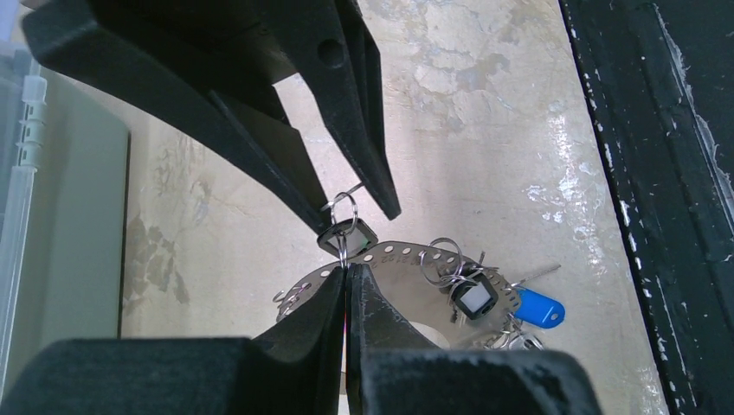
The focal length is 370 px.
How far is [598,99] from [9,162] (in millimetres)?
454

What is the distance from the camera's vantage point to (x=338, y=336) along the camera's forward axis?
0.09 meters

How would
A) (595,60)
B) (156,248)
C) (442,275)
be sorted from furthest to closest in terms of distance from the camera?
(156,248)
(595,60)
(442,275)

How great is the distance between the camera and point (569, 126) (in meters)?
0.29

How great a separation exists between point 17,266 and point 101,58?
0.838 ft

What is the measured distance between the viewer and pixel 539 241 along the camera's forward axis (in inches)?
10.91

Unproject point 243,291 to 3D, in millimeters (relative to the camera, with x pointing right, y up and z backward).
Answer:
(-114, -72, -328)

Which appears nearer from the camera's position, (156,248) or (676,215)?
(676,215)

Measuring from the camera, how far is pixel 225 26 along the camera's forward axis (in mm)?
120

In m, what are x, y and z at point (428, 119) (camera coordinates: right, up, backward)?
(0.049, 0.080, -0.328)

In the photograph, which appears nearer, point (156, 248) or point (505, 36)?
point (505, 36)

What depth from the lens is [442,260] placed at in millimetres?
187

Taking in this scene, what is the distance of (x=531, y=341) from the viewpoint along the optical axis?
0.26m

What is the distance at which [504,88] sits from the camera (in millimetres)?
317

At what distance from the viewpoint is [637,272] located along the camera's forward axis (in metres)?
0.25

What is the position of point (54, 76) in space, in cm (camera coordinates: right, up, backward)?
(-27.8, 11.7, -32.0)

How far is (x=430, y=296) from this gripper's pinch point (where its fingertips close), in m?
0.07

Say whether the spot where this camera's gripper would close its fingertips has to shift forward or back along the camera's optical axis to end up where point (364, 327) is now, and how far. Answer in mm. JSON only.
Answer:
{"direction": "back", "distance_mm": 61}

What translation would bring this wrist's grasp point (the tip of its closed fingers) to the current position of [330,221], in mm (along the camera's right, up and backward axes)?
(-11, 19, -16)

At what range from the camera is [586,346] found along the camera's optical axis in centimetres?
25.2

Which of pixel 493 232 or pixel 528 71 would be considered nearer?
pixel 493 232

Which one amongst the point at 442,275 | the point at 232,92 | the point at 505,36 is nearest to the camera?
the point at 232,92

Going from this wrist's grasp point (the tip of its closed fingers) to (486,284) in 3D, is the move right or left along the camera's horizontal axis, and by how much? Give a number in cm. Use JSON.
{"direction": "right", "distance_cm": 7.1}

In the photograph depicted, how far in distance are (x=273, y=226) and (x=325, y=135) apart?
0.10 m

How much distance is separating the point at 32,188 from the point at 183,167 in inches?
4.97

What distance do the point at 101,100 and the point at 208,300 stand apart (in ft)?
0.97

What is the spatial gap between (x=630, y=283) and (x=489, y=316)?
10.9cm
